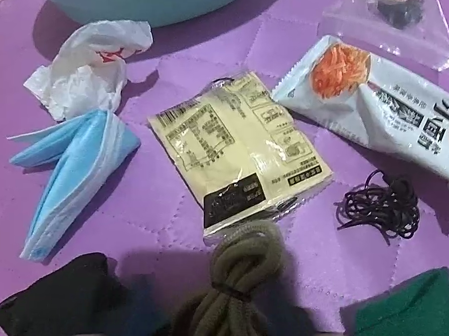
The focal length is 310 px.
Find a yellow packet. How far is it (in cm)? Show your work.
Location: (242, 148)
Opposite edges: (181, 177), (293, 122)
Apparent span = √((293 - 181)² + (177 - 122)²) = 125 px
Actual span ≈ 6.7 cm
Distance from the camera = focal length × actual span / apparent span = 310 × 6.7 / 125 = 16.6 cm
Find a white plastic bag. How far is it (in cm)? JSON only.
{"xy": [92, 68], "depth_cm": 16.2}
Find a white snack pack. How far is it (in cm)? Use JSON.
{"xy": [388, 118], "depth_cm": 13.6}
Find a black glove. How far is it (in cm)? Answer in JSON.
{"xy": [51, 303], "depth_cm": 11.9}
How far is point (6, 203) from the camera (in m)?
0.183
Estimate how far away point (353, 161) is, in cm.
15.6
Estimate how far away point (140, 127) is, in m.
0.186
